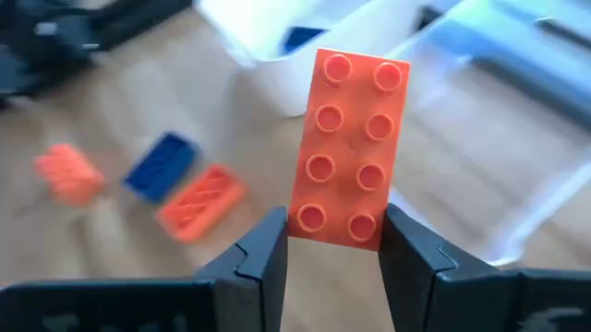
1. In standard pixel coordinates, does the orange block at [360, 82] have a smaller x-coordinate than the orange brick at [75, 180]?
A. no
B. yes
A. no
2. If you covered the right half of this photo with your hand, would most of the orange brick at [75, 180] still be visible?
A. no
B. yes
B. yes
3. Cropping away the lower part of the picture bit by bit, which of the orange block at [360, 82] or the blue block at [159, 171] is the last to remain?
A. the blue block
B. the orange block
B. the orange block
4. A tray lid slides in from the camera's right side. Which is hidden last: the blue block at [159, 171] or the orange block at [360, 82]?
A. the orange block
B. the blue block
B. the blue block
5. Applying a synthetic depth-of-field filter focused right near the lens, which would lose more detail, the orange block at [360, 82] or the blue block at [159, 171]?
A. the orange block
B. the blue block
B. the blue block
